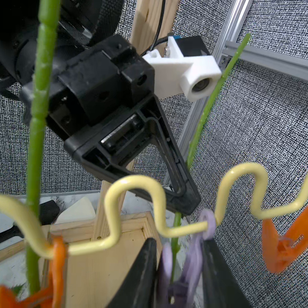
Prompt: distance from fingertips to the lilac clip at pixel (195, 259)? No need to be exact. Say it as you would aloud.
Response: Thirteen millimetres.

